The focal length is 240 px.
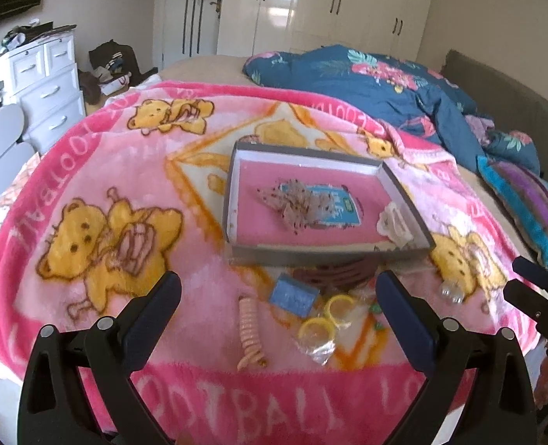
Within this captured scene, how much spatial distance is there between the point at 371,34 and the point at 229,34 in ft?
5.22

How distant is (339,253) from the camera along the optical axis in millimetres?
269

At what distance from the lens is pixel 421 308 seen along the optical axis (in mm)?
75

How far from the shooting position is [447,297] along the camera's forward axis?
26.6 cm

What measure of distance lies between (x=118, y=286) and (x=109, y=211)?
0.462 ft

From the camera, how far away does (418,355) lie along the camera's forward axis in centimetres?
6.3

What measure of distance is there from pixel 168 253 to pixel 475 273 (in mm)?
483

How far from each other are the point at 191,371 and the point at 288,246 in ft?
0.63

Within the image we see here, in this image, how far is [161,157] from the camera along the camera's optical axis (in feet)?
1.27

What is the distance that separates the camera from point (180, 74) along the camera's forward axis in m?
0.88

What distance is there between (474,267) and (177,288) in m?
0.46

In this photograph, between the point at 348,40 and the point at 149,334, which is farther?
the point at 348,40

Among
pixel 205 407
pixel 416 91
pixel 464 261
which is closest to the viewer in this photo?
pixel 205 407

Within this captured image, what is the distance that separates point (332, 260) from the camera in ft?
0.92

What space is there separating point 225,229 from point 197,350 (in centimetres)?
13.4

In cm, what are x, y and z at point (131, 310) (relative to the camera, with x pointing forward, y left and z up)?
(7.3, 5.2, -3.3)

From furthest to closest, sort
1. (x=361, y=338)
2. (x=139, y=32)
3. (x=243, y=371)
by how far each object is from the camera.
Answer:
(x=139, y=32) > (x=361, y=338) > (x=243, y=371)

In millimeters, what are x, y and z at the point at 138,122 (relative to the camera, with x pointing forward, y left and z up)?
(444, 309, 222)

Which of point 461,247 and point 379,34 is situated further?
point 379,34

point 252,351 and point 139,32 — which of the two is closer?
point 252,351

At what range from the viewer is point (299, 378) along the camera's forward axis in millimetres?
192

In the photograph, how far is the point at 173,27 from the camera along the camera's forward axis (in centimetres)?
214.9

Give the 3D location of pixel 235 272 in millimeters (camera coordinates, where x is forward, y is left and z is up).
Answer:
(268, 44, -57)
